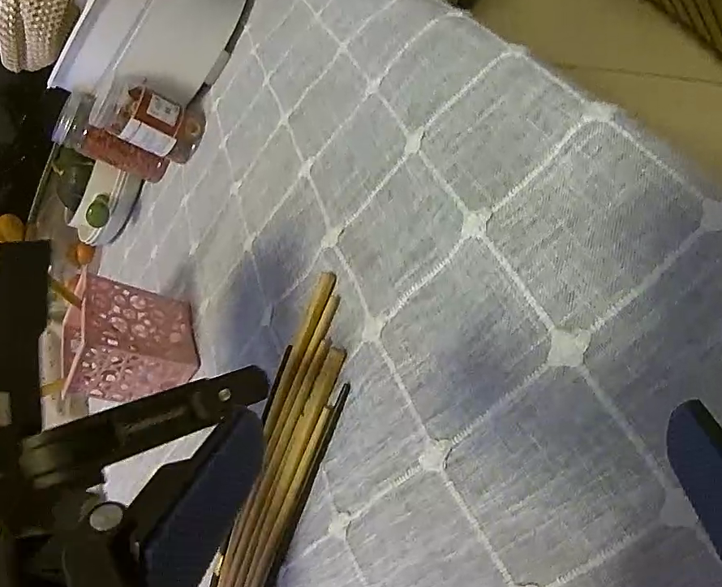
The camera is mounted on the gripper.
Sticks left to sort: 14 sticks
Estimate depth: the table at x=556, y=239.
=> 181 mm
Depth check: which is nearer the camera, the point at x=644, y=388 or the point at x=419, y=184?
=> the point at x=644, y=388
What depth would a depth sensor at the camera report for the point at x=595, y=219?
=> 170 mm
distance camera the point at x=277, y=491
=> 268 mm
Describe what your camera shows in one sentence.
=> A gripper is over a table covered with a grey cloth with a white grid pattern, with a bundle of chopstick-like sticks near its left jaw, and a pink perforated basket, jars and other items further to the left.
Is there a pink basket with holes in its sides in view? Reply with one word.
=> Yes
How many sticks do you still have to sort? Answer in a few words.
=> 14 sticks
